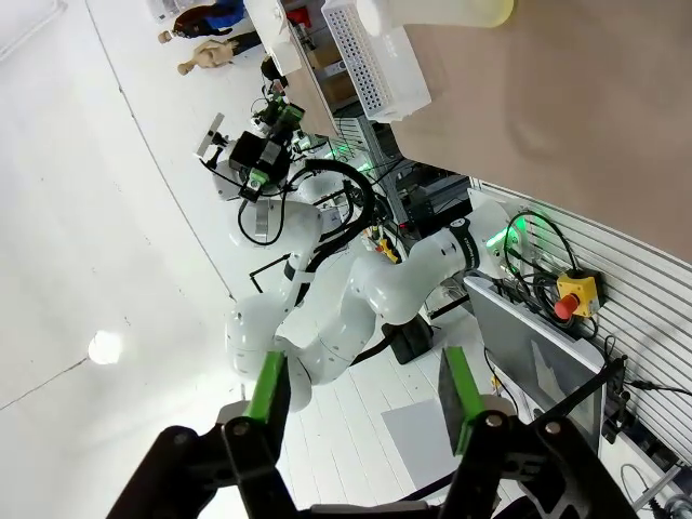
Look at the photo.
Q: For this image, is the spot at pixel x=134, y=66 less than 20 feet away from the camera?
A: yes
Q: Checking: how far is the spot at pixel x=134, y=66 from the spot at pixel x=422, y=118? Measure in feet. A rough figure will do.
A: Around 13 feet, point to point.
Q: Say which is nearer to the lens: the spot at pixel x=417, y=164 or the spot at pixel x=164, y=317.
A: Going with the spot at pixel x=417, y=164.
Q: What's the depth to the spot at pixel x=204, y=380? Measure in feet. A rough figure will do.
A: The camera is 13 feet from the spot at pixel x=204, y=380.
